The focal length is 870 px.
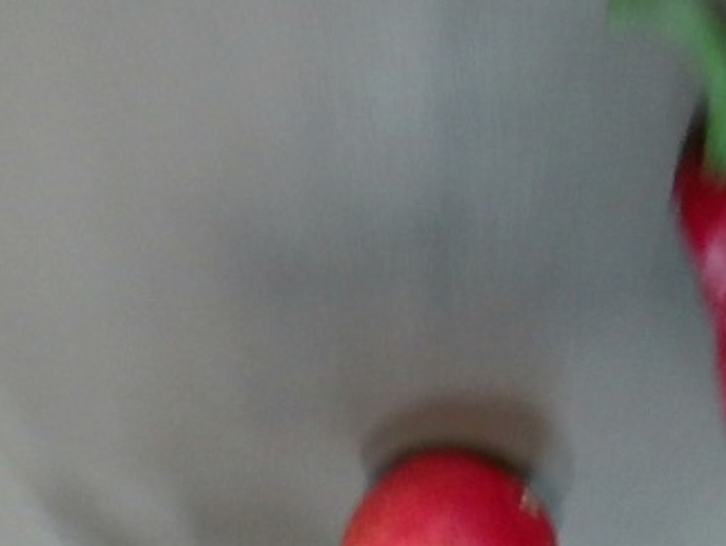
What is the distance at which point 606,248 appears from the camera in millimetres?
246

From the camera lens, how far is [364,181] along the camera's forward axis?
0.244 m

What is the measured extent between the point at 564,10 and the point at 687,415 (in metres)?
0.148

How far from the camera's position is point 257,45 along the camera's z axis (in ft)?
0.725

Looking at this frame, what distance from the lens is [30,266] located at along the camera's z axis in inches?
11.34

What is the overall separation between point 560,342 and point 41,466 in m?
0.236

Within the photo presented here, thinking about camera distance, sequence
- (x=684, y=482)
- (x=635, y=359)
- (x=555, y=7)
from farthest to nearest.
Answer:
(x=684, y=482)
(x=635, y=359)
(x=555, y=7)

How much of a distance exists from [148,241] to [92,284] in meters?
0.032

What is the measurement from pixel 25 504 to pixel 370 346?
21.4 centimetres

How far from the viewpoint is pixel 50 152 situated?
0.254m

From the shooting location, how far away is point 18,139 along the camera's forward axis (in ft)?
0.829

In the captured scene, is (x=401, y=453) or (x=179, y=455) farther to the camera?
(x=179, y=455)

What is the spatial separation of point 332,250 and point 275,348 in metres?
0.052

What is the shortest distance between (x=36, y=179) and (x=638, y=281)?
18.3 cm

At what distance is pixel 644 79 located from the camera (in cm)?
21.1

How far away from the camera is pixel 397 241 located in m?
0.257

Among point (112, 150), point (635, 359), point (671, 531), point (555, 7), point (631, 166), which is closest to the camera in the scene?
point (555, 7)

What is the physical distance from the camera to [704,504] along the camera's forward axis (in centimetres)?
31.6

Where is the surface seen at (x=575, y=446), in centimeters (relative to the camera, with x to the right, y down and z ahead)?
(7.5, 6.1, 30.6)

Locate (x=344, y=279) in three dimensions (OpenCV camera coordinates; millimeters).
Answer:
(-6, 2, 270)

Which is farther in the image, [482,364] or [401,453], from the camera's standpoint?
[401,453]

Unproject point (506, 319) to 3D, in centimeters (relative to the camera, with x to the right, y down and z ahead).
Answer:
(4.4, 1.5, 27.1)

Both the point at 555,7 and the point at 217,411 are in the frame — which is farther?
the point at 217,411
